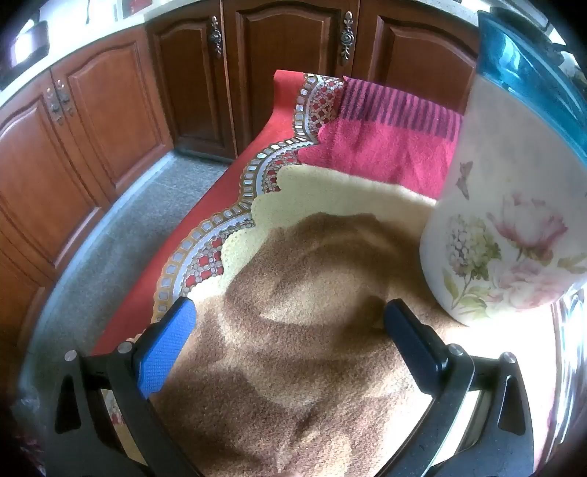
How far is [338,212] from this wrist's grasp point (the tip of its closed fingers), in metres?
0.07

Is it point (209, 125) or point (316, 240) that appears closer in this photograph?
point (316, 240)

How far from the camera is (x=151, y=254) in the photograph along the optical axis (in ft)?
2.31

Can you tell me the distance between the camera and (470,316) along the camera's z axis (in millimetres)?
88

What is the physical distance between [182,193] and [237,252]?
885 millimetres

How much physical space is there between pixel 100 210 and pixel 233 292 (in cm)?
96.3

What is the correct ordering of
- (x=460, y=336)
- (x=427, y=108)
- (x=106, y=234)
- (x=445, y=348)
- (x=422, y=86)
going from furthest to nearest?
1. (x=106, y=234)
2. (x=422, y=86)
3. (x=427, y=108)
4. (x=460, y=336)
5. (x=445, y=348)

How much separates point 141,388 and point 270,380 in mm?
58

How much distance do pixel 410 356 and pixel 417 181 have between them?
14.1 cm

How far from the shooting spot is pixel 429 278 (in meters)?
0.11

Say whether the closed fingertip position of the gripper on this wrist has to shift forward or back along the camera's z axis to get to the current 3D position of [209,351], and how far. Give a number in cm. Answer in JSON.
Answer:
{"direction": "back", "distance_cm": 3.4}

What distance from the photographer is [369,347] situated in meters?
0.10

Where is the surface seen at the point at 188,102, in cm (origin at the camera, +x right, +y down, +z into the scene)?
(-40.8, -55.1, 71.8)

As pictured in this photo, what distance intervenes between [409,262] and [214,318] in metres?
0.12

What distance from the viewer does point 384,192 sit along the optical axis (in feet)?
0.53

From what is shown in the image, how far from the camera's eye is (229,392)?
0.08 metres

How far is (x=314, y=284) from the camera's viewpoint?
0.12 metres

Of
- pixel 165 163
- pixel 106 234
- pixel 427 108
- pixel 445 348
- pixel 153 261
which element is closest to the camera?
pixel 445 348

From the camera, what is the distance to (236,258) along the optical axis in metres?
0.13

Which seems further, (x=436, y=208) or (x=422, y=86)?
(x=422, y=86)

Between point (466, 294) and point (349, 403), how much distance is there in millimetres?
77

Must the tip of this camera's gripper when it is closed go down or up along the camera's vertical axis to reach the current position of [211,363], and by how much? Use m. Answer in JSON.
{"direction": "down", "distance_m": 0.024}

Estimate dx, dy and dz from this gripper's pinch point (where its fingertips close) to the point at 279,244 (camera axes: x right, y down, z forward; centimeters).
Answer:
(-0.6, -3.3, 0.4)

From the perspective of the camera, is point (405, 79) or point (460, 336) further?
point (405, 79)

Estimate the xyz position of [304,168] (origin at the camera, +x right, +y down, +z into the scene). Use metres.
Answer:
(0.012, -0.058, 0.176)

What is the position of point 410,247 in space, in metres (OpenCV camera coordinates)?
(0.078, 0.004, 0.131)

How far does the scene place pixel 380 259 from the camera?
12.7 cm
